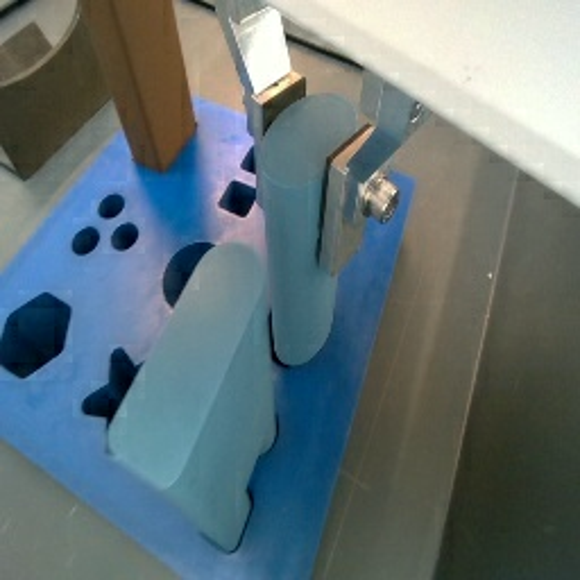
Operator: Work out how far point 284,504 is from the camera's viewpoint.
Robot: approximately 168 mm
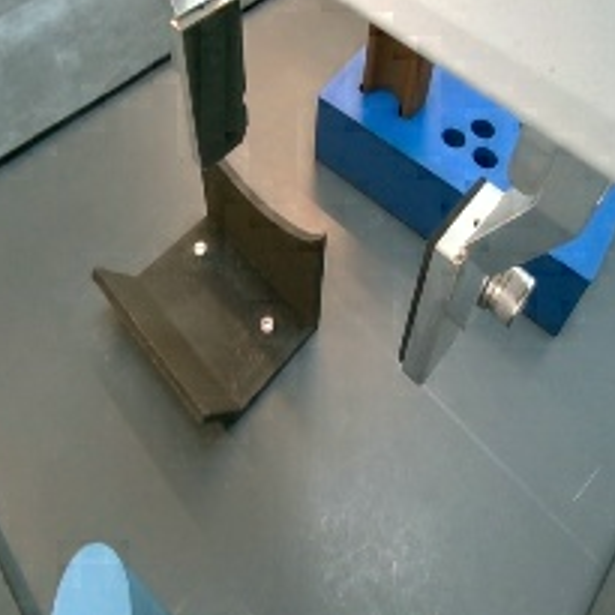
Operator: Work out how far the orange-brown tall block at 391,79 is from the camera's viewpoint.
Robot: approximately 384 mm
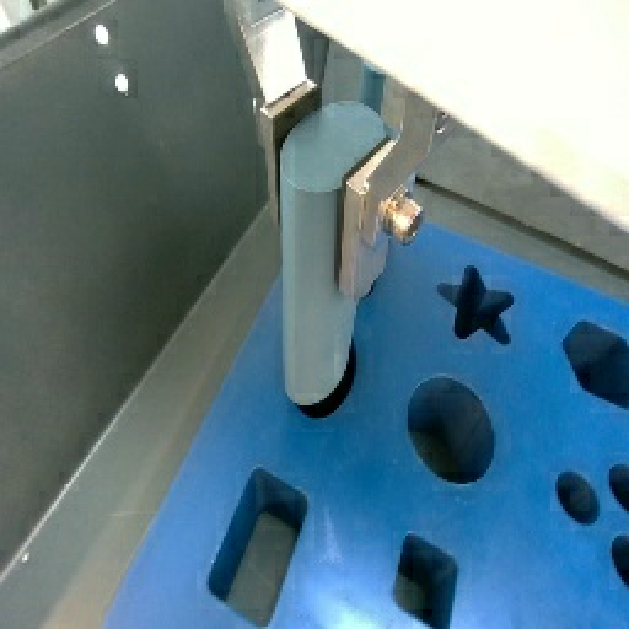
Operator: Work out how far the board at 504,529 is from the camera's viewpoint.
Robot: approximately 166 mm
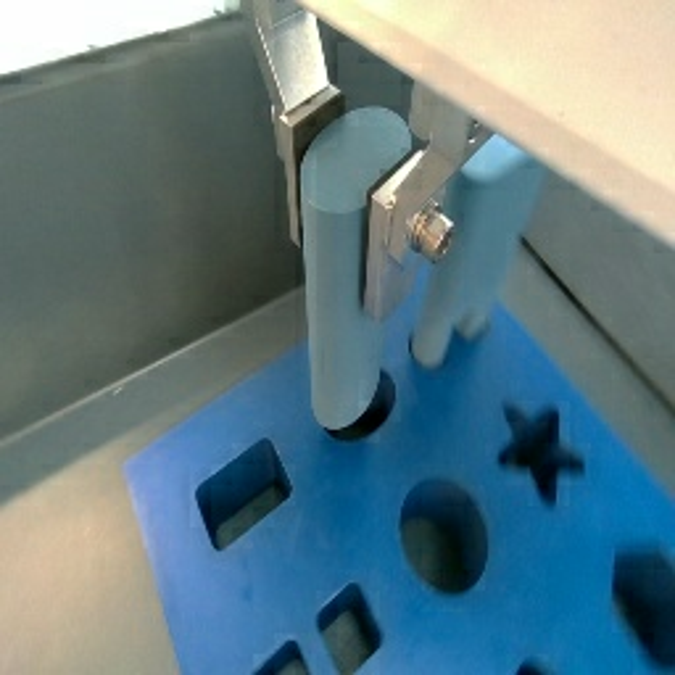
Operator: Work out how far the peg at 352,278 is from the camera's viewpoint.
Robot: approximately 132 mm
